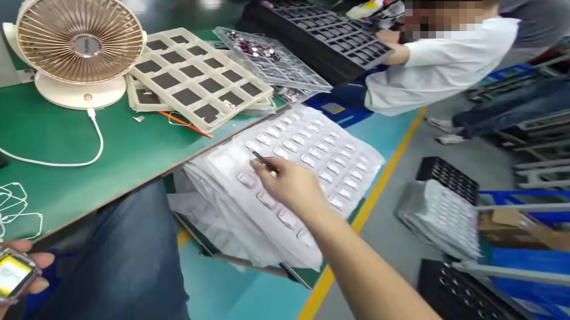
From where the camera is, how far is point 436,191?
7.829 feet

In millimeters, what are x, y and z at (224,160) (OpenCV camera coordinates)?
(-114, 9, 506)

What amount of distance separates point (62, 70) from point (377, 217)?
2099mm

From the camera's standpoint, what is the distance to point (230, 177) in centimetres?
49.8

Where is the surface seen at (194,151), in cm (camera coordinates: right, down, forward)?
(-13.2, -1.1, 36.0)

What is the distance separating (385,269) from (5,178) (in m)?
0.50

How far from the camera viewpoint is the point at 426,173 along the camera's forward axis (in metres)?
2.72

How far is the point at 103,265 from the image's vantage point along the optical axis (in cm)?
33.7

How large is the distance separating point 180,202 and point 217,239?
244 millimetres

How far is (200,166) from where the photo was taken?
483 mm

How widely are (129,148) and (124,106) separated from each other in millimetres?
106

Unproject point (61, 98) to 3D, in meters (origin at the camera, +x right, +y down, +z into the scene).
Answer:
(-0.311, -0.115, 0.214)

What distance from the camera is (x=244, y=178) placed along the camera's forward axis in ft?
1.71

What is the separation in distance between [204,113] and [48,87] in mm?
277

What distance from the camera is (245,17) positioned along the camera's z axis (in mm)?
715

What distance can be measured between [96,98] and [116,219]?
32.4 cm

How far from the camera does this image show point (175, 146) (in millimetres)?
341

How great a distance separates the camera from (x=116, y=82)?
29.0cm
